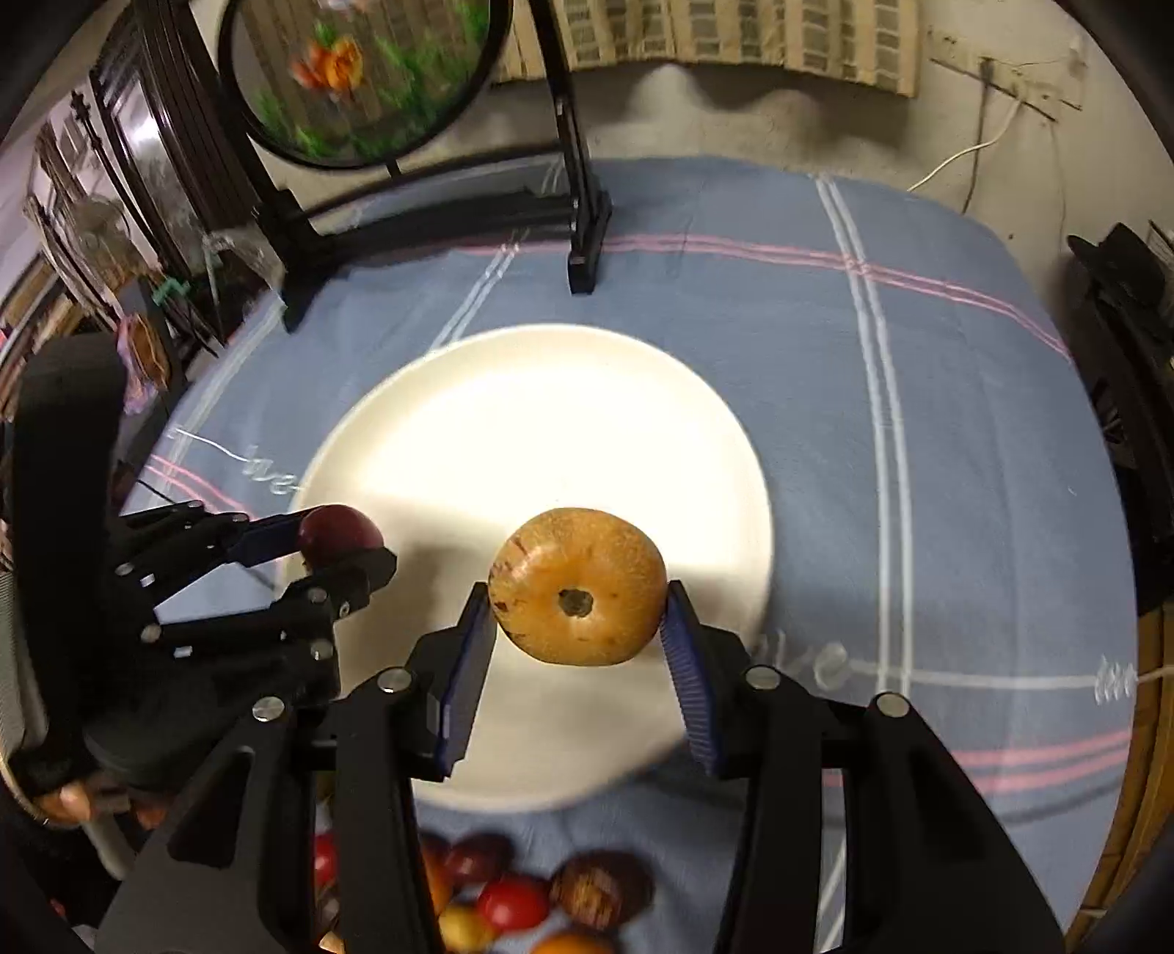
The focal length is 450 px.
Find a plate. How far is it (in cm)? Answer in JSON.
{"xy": [529, 412], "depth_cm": 26.0}
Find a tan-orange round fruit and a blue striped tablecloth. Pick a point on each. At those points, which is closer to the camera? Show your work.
Tan-orange round fruit: at (578, 585), depth ≈ 10.4 cm
Blue striped tablecloth: at (954, 441), depth ≈ 19.4 cm
Comparison: 10.4 < 19.4
Closer to the camera: tan-orange round fruit
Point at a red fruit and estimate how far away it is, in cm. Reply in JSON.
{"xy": [338, 530], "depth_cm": 16.1}
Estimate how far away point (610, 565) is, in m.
0.104
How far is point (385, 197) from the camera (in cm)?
53.2
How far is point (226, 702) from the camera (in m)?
0.074
